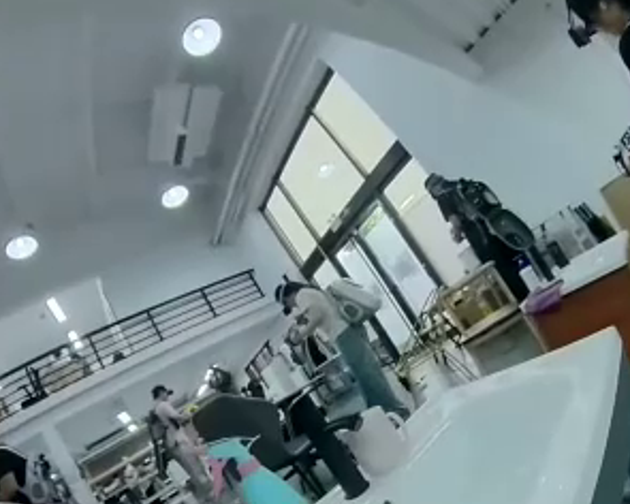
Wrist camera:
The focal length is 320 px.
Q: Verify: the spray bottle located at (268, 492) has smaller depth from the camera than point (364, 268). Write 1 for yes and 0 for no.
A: 1
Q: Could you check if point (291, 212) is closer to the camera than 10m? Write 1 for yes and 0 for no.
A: 1
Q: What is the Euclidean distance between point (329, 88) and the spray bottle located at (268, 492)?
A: 5.84m
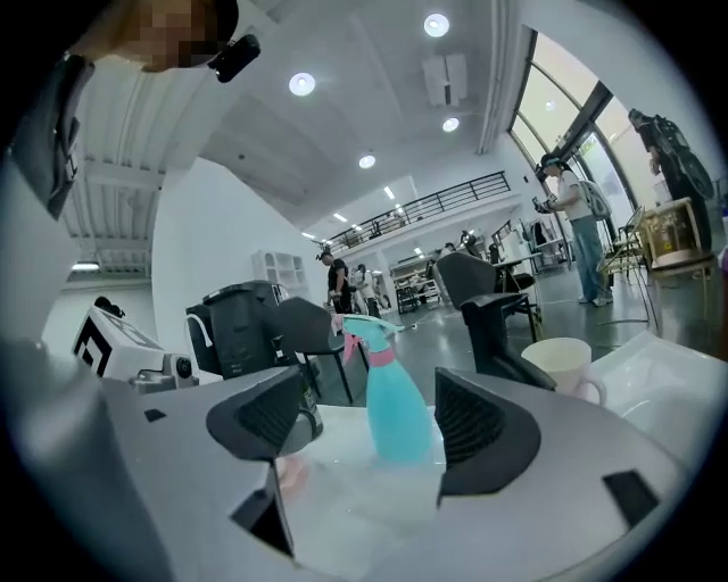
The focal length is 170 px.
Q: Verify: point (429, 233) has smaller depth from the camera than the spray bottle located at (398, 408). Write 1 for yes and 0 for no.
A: 0
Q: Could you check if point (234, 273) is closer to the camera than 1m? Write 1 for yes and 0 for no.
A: 0
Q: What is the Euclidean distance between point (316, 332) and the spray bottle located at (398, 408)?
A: 0.97m
